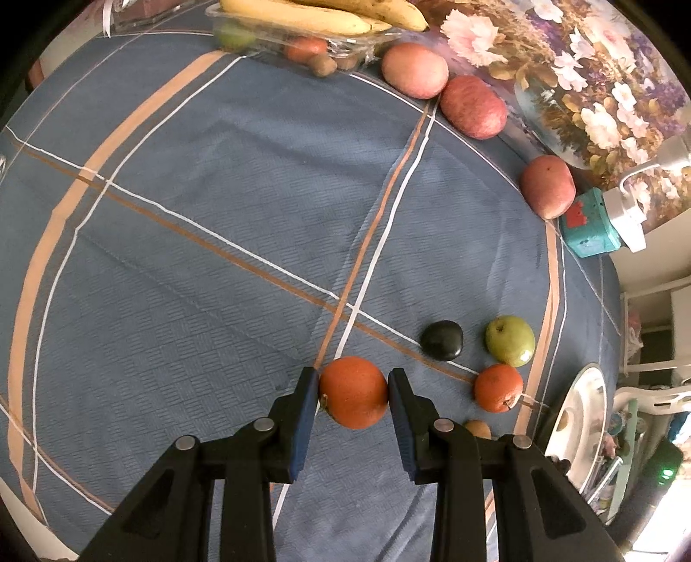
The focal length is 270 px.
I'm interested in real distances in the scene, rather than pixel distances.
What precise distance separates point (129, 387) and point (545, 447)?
339 mm

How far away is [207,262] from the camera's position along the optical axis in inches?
5.34

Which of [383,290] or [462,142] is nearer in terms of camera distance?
[383,290]

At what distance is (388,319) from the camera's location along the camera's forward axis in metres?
0.167

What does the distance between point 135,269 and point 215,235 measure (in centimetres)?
5.6

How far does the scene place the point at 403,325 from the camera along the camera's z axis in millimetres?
170

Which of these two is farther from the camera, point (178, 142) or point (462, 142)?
point (462, 142)

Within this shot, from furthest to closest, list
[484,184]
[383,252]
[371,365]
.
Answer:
1. [484,184]
2. [383,252]
3. [371,365]

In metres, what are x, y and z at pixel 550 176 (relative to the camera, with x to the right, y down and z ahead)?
(0.226, -0.143, 0.209)

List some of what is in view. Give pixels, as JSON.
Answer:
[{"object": "teal box", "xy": [592, 228]}, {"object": "floral cloth", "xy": [595, 78]}]

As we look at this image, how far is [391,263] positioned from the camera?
6.85 inches

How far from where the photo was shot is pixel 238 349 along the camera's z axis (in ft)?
0.444

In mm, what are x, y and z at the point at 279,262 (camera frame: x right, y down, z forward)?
(-41, -24, 150)

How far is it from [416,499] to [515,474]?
143mm

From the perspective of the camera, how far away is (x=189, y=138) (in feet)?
0.454

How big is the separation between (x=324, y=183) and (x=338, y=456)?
176 mm

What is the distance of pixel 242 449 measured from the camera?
64 millimetres

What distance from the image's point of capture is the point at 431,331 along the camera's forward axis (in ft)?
0.545
